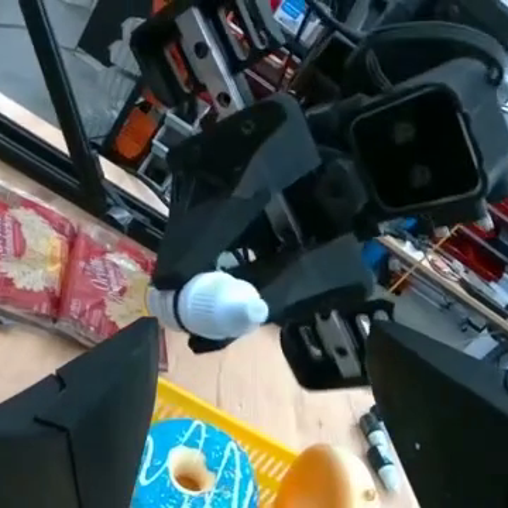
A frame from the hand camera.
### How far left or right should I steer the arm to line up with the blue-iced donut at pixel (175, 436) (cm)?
left by 3.6cm

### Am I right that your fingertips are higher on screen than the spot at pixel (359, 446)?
yes

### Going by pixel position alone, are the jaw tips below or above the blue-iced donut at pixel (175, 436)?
above

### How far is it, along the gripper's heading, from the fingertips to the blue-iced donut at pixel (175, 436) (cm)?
12.2cm

